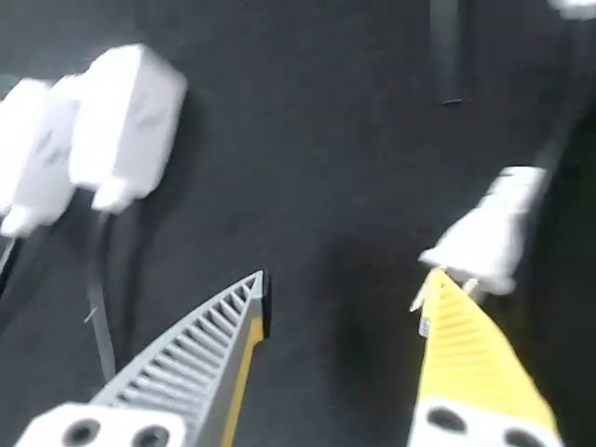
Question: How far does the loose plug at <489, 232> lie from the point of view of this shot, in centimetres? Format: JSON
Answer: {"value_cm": 12.8}

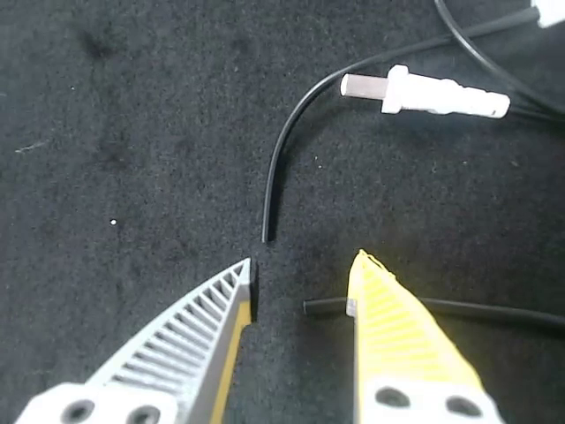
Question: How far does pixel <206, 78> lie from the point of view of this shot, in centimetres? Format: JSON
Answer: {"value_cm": 16.9}

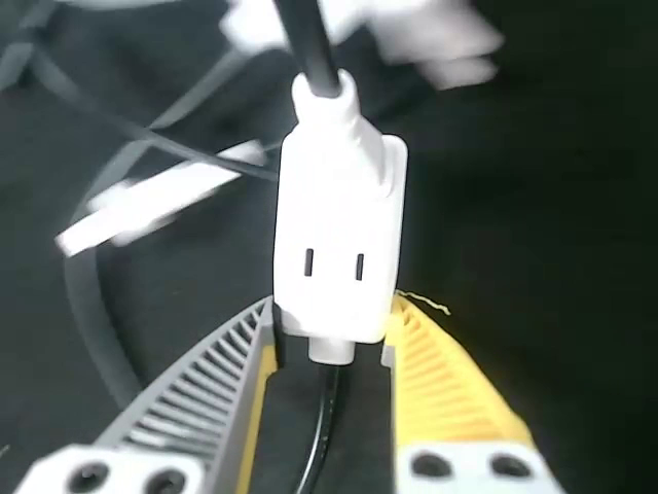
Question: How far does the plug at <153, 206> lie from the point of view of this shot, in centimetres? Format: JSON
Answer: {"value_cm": 14.7}

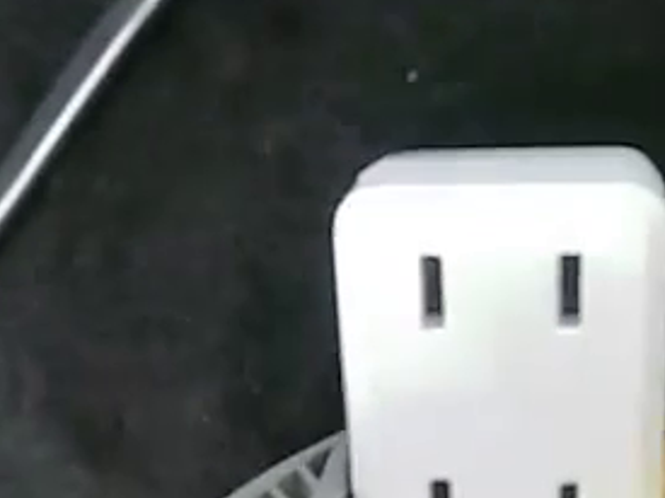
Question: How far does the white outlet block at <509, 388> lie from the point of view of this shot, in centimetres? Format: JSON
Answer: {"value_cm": 10.3}

